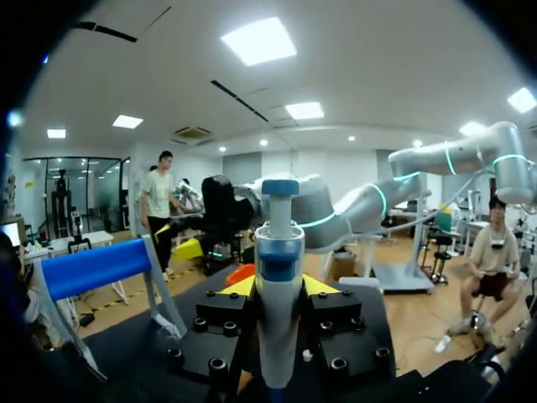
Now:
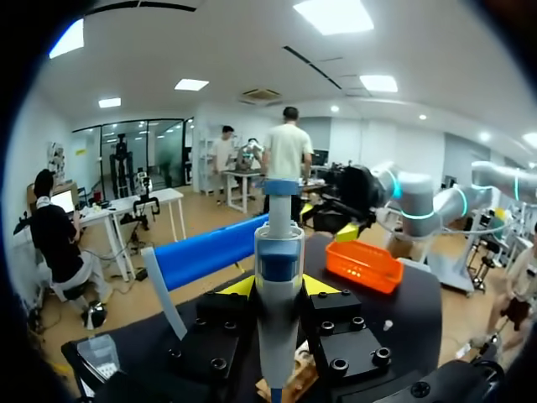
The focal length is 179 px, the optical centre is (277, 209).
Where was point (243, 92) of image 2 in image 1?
[175, 131]
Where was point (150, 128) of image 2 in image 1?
[90, 167]
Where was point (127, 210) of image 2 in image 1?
[63, 250]
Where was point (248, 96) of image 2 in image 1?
[180, 135]
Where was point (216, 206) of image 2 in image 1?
hidden
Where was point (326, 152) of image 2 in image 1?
hidden
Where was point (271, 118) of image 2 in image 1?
[202, 157]
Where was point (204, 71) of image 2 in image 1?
[139, 108]
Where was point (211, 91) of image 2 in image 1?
[145, 130]
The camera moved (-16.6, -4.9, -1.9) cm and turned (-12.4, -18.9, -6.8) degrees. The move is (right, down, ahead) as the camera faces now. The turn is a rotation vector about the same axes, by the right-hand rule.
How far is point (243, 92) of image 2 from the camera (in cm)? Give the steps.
In image 1: (175, 131)
Lens distortion: too large to triangulate
Estimated depth ≈ 347.9 cm
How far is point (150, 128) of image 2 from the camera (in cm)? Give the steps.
In image 1: (90, 167)
Lens distortion: too large to triangulate
Estimated depth ≈ 396.0 cm
